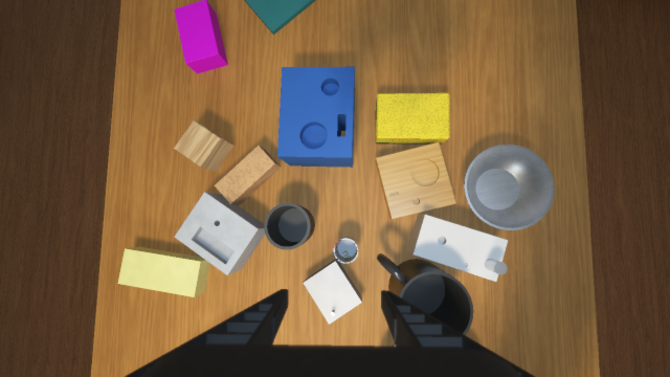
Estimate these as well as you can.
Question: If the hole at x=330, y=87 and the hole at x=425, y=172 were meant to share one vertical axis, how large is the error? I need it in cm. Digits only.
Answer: 16.1

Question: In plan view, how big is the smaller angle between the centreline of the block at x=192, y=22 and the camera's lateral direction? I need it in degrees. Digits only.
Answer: 76

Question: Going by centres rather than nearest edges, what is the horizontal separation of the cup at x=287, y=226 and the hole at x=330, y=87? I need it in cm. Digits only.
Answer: 18.3

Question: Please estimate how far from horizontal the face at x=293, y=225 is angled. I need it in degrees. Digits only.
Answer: 0

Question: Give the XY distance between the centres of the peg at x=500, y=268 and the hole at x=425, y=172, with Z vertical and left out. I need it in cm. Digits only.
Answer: 13.6

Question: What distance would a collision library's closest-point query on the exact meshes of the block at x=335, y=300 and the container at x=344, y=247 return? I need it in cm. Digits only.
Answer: 0.5

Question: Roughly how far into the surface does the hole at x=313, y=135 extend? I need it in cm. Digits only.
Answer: 1.4

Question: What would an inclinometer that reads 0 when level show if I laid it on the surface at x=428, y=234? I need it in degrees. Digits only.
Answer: 0

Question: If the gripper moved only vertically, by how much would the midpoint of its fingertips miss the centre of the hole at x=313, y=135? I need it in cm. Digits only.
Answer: 14.6

